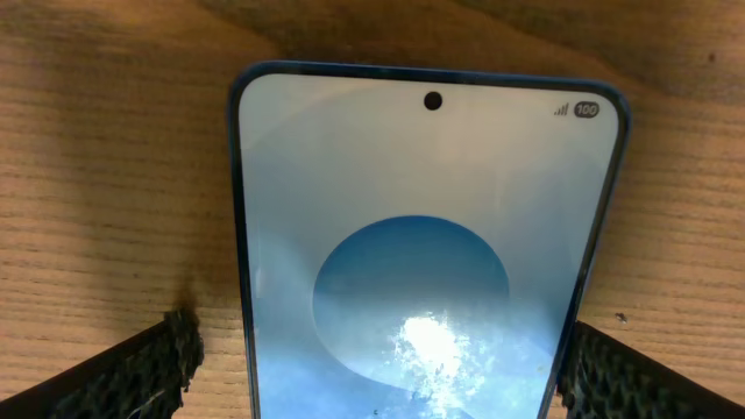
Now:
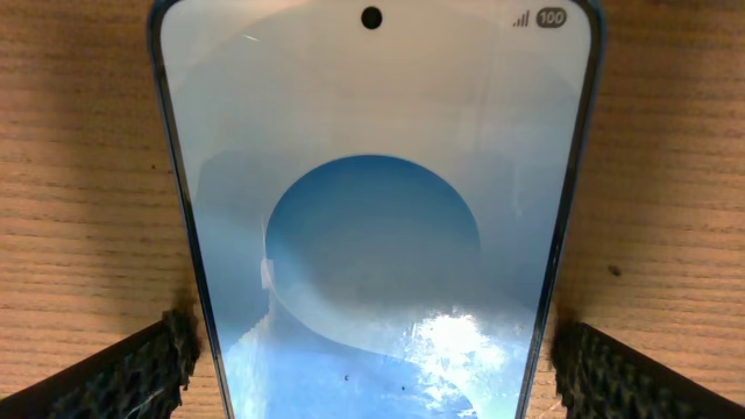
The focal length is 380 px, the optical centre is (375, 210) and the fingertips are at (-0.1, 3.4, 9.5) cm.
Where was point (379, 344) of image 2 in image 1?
[409, 382]
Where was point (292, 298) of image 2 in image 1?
[331, 336]
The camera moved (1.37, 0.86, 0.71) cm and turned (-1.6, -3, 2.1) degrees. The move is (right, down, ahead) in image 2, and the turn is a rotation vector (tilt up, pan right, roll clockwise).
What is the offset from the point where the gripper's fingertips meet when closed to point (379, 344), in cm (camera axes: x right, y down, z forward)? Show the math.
Same point in image 1: (409, 382)
Lens distortion: small
Corrected for the turn = (409, 382) rotated by (1.6, 3, -2.1) degrees = (435, 369)
Shift in x = 435 - 379 = 56 px
Pixels from centre = 435 - 375 = 60 px
Depth = (focal length * move right - pixels from centre * move ahead) / shift = (380 * 1.37 - 60 * 0.71) / 56 = (520.6 - 42.6) / 56 = 478 / 56 = 8.5 cm
Right of the camera = (x - centre x) * depth / focal length = (379 - 375) * 8.5 / 380 = 0.1 cm
Down from the camera = (y - centre y) * depth / focal length = (344 - 210) * 8.5 / 380 = 3.0 cm
Offset = (right, down, depth) - fingertips = (0.1, 3.0, 8.5) - (-0.1, 3.4, 9.5) = (0.2, -0.4, -1.0) cm
Is that point where the fingertips would close? yes
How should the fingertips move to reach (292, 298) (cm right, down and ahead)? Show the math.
Same point in image 1: (331, 336)
Lens distortion: small
Corrected for the turn = (331, 336) rotated by (1.6, 3, -2.1) degrees = (356, 325)
Shift in x = 356 - 292 = 64 px
Pixels from centre = 356 - 375 = -19 px
Depth = (focal length * move right - pixels from centre * move ahead) / shift = (380 * 1.37 - (-19) * 0.71) / 64 = (520.6 - (-13.49)) / 64 = 534.09 / 64 = 8.3 cm
Right of the camera = (x - centre x) * depth / focal length = (292 - 375) * 8.3 / 380 = -1.8 cm
Down from the camera = (y - centre y) * depth / focal length = (298 - 210) * 8.3 / 380 = 1.9 cm
Offset = (right, down, depth) - fingertips = (-1.8, 1.9, 8.3) - (-0.1, 3.4, 9.5) = (-1.7, -1.5, -1.2) cm
Is that point where the fingertips would close? maybe
